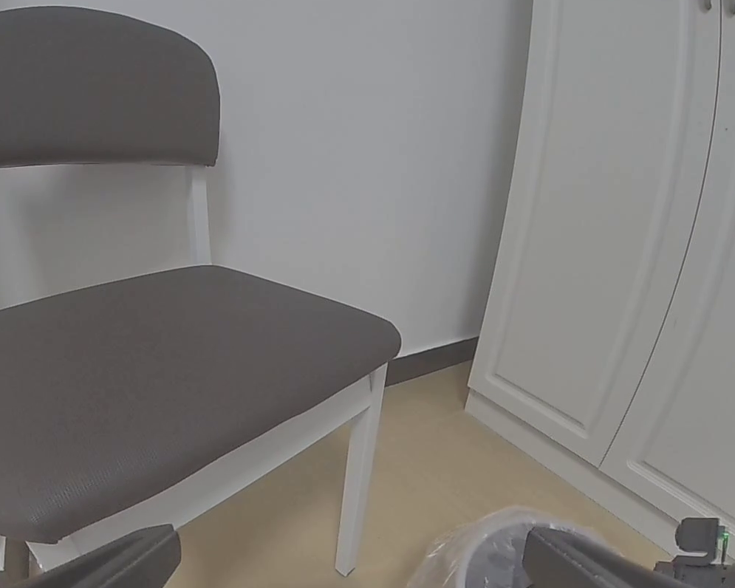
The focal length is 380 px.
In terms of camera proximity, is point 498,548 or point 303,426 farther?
point 498,548

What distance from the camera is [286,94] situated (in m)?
0.70

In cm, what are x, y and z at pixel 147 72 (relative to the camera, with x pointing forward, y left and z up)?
(44.1, 29.1, 31.1)

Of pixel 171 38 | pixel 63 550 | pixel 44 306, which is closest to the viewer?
pixel 63 550

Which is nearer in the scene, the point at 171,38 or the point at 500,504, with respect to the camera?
the point at 171,38

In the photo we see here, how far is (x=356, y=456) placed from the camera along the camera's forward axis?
44.6 cm

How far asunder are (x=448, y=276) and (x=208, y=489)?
999 mm

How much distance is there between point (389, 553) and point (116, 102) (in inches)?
31.82

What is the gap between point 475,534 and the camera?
1.202 ft

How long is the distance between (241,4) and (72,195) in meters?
0.44

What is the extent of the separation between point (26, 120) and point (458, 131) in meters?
0.94

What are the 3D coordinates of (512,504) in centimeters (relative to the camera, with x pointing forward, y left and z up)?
(71.0, -31.5, -43.8)

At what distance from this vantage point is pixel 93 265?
0.57 m

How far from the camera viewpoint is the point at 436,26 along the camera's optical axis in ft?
2.77

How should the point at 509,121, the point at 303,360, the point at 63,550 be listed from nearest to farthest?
the point at 63,550
the point at 303,360
the point at 509,121

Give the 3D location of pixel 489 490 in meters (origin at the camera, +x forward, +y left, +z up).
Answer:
(0.746, -0.272, -0.421)

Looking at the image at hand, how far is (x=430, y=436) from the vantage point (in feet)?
3.00

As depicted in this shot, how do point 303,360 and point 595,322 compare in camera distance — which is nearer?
point 303,360

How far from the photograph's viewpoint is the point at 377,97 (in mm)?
818

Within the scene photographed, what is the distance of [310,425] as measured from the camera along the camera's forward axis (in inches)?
13.12

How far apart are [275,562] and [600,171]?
929 millimetres

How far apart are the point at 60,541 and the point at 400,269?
3.058 feet

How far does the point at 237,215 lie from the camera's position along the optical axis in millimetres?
717
